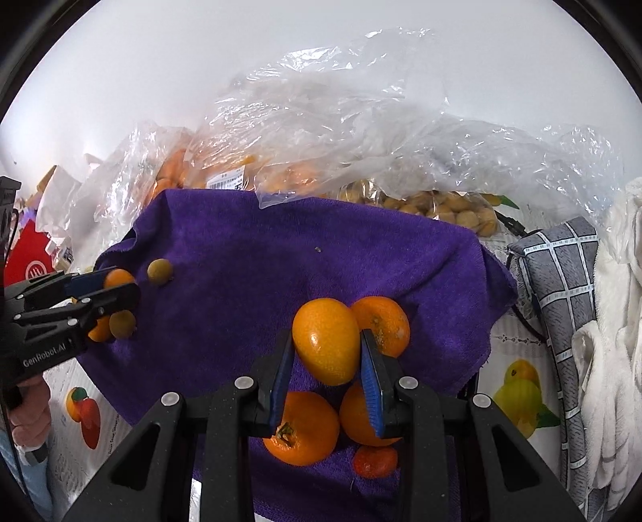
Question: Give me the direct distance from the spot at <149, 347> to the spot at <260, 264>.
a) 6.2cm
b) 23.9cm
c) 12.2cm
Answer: c

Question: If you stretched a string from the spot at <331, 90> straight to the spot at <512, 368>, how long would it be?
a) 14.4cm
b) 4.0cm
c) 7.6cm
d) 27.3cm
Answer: d

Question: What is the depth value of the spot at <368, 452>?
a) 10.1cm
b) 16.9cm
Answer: a

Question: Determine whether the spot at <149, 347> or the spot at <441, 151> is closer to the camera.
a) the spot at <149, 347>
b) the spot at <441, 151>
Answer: b

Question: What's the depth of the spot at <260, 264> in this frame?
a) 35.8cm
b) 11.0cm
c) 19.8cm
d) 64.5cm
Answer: c

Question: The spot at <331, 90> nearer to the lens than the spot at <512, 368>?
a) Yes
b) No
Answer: b

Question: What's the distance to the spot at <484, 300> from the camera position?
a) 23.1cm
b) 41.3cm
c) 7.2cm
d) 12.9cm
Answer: d

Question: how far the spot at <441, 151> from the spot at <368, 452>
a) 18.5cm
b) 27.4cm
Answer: a

